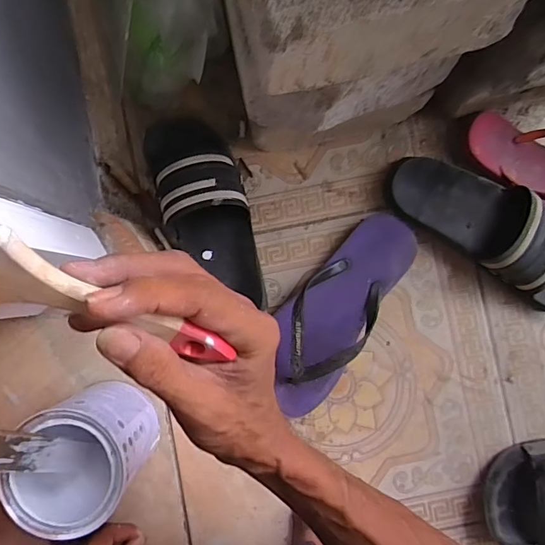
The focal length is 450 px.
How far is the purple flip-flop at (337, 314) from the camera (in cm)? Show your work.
Endpoints: (406, 224), (277, 399)
Physical size ≈ 25.7 cm
Size in the image = √((406 − 277)² + (399 − 224)²) = 217 px
Depth = focal length × physical size / size in the image = 450 × 25.7 / 217 = 53.3 cm
